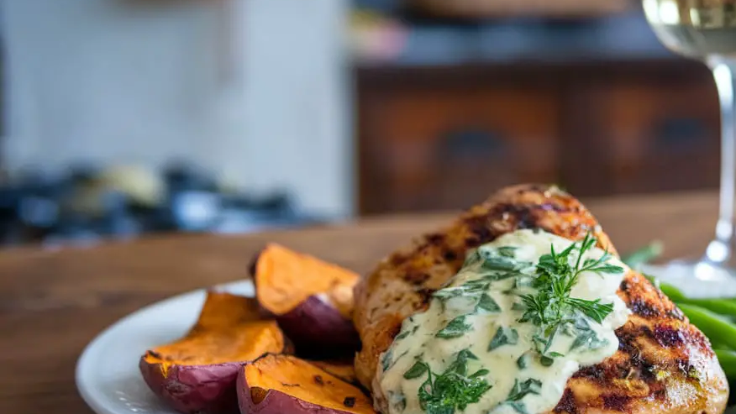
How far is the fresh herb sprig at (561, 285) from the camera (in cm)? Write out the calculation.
Edges: (588, 235), (589, 350)
True span ≈ 3.5 cm
Apparent span = √((589 − 588)² + (350 − 235)²) = 115 px
Focal length ≈ 2090 px
Distance = focal length × true span / apparent span = 2090 × 3.5 / 115 = 63.6 cm
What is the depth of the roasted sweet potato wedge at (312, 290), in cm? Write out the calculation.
Edges: (250, 277), (360, 277)
True span ≈ 3.7 cm
Apparent span = 360 − 250 = 110 px
Distance = focal length × true span / apparent span = 2090 × 3.7 / 110 = 70.3 cm
